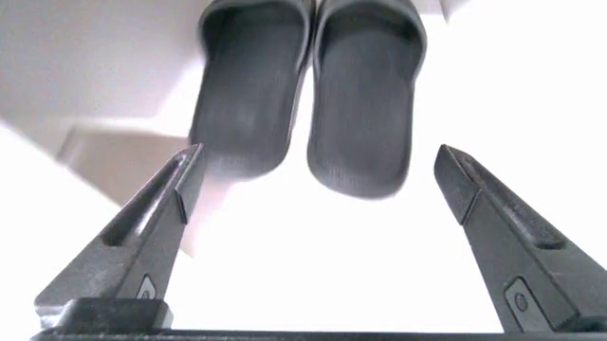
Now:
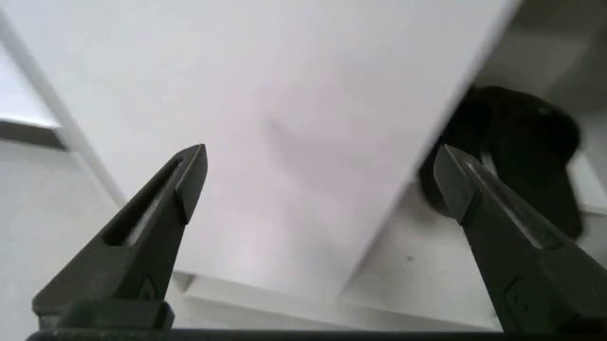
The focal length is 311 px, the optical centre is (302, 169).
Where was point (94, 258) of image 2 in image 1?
on the gripper
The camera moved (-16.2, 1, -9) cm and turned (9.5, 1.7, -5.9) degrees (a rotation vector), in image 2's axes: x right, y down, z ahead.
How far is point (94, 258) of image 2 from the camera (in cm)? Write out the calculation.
In image 1: it moves with the camera, so can't triangulate
Depth by eye ≈ 7.1 cm
